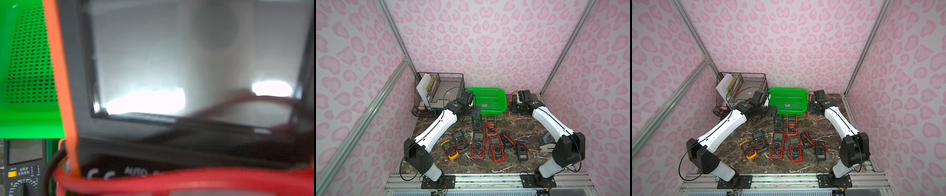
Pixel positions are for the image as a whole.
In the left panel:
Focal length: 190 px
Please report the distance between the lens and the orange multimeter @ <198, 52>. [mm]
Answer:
54 mm.
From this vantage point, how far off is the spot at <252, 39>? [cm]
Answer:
4.9 cm.
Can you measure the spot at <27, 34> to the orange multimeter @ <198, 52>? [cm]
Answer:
42.1 cm.
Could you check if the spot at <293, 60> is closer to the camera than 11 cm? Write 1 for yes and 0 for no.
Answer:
1
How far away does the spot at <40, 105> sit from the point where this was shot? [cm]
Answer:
35.4 cm.
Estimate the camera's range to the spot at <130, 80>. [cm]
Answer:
6.2 cm.
